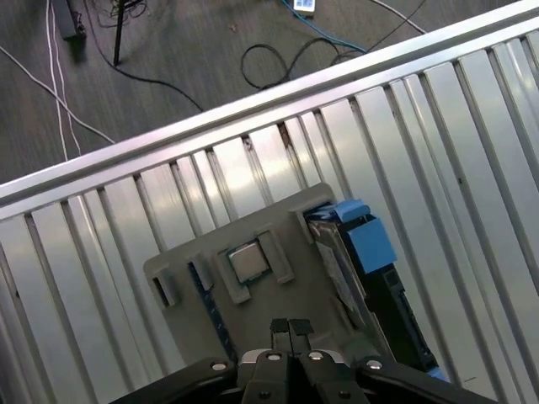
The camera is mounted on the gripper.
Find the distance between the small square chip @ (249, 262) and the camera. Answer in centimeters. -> 33 centimeters from the camera.
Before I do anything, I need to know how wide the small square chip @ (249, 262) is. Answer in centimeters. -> Looks like 3 centimeters.
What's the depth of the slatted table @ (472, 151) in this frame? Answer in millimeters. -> The camera is 354 millimeters from the slatted table @ (472, 151).
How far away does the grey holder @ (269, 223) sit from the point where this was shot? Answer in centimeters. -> Its depth is about 34 centimeters.
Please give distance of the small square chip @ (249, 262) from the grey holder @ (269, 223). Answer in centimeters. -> I get 4 centimeters.
